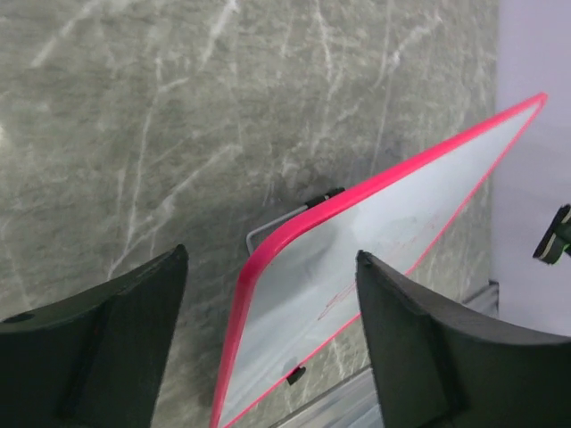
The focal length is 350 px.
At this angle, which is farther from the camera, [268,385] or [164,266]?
[268,385]

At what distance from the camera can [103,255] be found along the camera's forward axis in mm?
265

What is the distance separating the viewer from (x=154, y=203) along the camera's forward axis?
0.29m

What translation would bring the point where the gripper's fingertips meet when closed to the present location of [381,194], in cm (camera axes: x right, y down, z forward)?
(5.2, -2.8, 1.6)

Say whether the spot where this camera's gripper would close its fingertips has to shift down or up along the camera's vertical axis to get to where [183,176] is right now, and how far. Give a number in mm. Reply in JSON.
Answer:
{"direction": "up", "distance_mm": 52}

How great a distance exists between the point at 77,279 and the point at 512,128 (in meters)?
0.37

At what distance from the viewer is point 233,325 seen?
0.518 feet

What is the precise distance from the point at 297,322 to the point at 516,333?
17.8 centimetres

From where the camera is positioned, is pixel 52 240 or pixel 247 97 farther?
pixel 247 97

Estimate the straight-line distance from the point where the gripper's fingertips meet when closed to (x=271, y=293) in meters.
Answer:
0.02

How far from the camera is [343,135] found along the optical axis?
16.78 inches

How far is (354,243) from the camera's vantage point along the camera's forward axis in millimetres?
192

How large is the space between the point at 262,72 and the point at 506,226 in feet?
2.31

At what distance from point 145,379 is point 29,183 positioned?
19.2 centimetres

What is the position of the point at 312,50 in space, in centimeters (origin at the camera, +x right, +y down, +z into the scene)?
(3.1, -18.3, 38.2)

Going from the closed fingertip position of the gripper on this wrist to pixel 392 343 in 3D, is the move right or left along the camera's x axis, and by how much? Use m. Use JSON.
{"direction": "right", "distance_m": 0.036}

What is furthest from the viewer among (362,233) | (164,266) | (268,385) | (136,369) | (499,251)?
(499,251)

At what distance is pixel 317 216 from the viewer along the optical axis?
136 millimetres

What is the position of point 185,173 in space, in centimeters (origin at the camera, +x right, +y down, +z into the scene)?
(-8.5, -3.7, 30.1)

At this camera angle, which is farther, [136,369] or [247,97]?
[247,97]

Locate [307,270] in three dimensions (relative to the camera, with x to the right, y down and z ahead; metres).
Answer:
(0.011, 0.026, 0.168)

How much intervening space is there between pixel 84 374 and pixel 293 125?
1.084 feet

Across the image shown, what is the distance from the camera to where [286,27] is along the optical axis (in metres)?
0.36

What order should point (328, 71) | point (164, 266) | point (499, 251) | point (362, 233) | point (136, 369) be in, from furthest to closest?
point (499, 251)
point (328, 71)
point (362, 233)
point (164, 266)
point (136, 369)

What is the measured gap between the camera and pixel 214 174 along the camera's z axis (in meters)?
0.32

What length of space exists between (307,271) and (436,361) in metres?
0.10

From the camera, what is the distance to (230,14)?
315 mm
